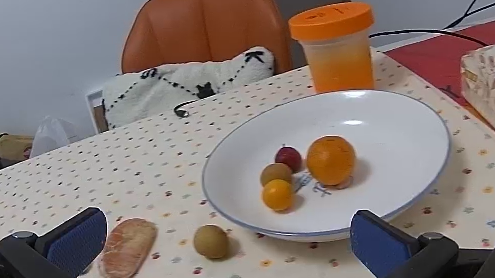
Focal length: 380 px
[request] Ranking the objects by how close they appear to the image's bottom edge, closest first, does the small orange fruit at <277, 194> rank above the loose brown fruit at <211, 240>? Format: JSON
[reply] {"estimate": "no"}
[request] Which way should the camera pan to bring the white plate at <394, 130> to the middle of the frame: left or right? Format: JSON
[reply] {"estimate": "right"}
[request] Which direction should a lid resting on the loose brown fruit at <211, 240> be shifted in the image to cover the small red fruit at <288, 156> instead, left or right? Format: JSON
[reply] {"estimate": "right"}
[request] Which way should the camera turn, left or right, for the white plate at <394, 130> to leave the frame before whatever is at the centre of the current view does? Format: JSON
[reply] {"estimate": "left"}
